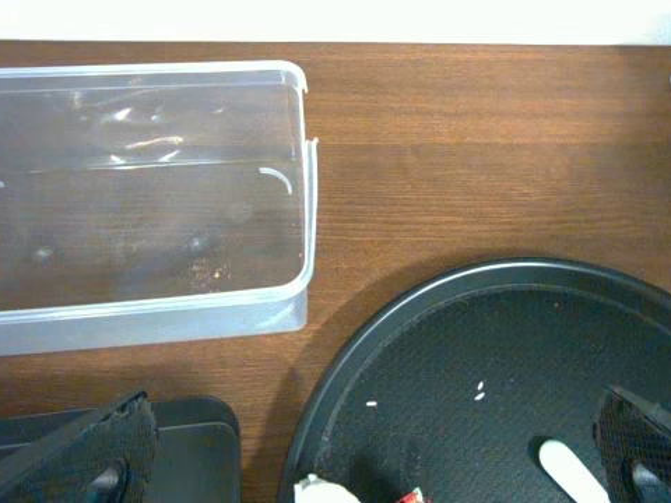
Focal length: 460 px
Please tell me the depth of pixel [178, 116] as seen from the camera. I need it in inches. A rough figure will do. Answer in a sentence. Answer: The z-distance from the camera to pixel [178, 116] is 15 inches.
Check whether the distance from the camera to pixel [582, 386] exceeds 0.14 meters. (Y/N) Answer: Y.
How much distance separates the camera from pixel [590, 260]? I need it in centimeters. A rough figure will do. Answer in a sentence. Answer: The range from the camera to pixel [590, 260] is 36 centimeters.
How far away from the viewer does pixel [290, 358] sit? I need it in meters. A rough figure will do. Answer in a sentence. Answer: Pixel [290, 358] sits 0.33 meters from the camera.
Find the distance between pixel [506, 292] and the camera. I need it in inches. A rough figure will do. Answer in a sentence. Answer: The estimated depth of pixel [506, 292] from the camera is 14 inches.
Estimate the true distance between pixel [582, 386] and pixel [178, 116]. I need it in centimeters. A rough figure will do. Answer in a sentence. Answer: A straight line from pixel [582, 386] to pixel [178, 116] would be 37 centimeters long.
